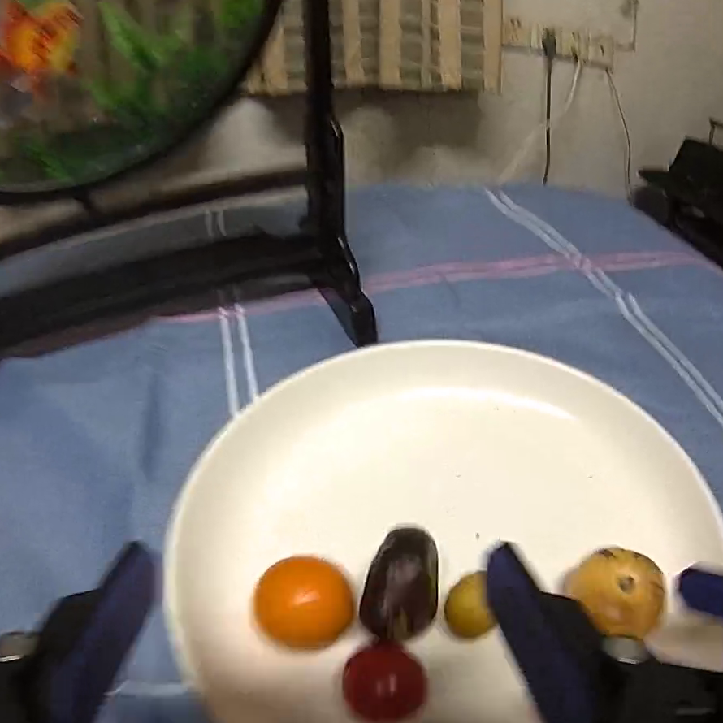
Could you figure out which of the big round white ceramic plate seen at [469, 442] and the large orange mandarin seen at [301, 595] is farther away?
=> The big round white ceramic plate
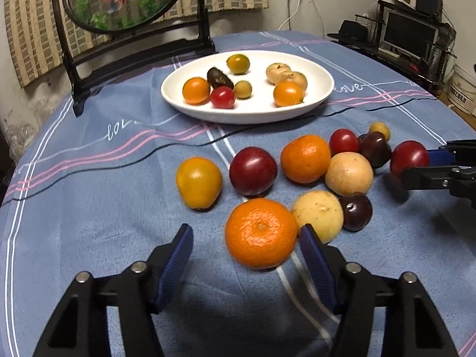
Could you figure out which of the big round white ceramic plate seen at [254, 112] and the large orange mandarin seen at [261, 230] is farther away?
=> The big round white ceramic plate
